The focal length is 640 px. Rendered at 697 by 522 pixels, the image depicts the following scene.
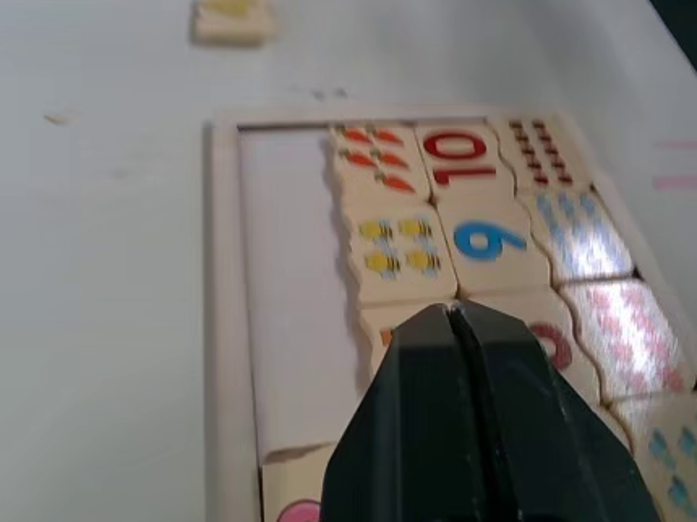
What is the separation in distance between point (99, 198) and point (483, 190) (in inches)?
4.63

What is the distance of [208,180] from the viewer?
202 mm

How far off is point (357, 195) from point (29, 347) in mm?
97

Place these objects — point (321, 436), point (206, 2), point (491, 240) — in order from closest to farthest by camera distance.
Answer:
point (321, 436) → point (491, 240) → point (206, 2)

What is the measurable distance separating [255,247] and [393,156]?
0.06 meters

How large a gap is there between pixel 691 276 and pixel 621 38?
135mm

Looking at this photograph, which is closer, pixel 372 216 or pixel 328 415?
pixel 328 415

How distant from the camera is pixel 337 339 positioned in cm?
16.7

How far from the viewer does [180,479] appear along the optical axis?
14.4 centimetres

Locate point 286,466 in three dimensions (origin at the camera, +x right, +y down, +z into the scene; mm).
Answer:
(-14, 46, 145)

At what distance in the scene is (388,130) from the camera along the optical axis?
21.8cm

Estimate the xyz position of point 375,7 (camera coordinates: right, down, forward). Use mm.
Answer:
(12, -109, 274)

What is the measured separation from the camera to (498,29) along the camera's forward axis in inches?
10.64

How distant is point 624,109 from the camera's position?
0.796 ft

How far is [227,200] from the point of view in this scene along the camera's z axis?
0.20 m

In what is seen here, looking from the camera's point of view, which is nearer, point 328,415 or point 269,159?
point 328,415

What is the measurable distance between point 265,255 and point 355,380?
47 mm

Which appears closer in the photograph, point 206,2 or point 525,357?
point 525,357

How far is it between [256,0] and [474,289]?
16.4 centimetres

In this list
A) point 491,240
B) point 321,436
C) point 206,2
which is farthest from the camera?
point 206,2

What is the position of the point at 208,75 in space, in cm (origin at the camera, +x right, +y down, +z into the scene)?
(-5.1, -6.8, 23.6)

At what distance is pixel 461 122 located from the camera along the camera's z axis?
0.23 m

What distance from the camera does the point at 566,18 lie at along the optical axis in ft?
0.92
